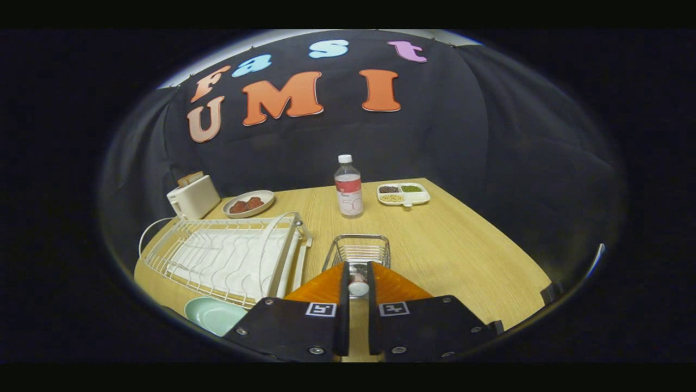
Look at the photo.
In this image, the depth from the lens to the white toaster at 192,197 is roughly 18.2 inches.
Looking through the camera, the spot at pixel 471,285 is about 8.9 inches away.
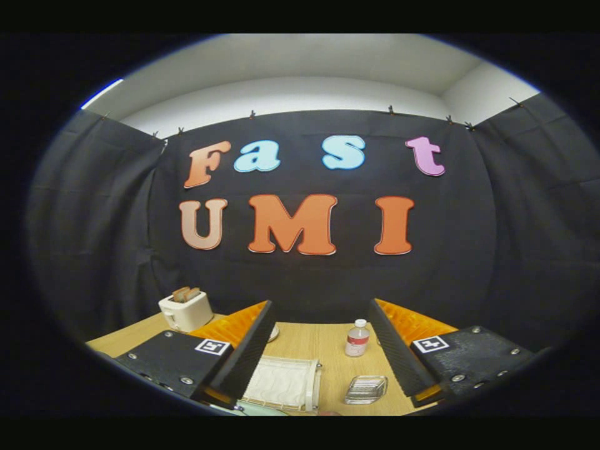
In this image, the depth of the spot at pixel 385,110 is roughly 32.9 inches.
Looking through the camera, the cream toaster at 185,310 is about 22.3 inches away.
